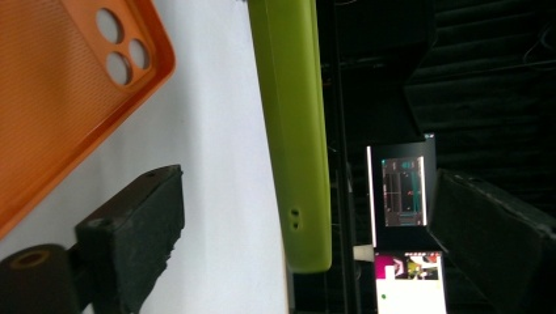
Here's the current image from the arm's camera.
Estimate the distance between the camera and the spot at (477, 139). A rough figure will do.
Answer:
Approx. 161 centimetres.
If you measured from the camera, how much farther would the spot at (424, 66) be than the spot at (266, 26)? A rough figure will do.
Answer:
Approx. 157 centimetres.
What's the distance between the spot at (424, 66) and the spot at (272, 42)? A rough figure will do.
Answer:
Approx. 185 centimetres.
How far into the scene is the spot at (117, 72), counting from the camera? A rough figure will do.
Answer:
Approx. 14 centimetres.
need distance the spot at (282, 98) to the spot at (160, 161)
A rough figure will do.
Answer:
Approx. 13 centimetres.
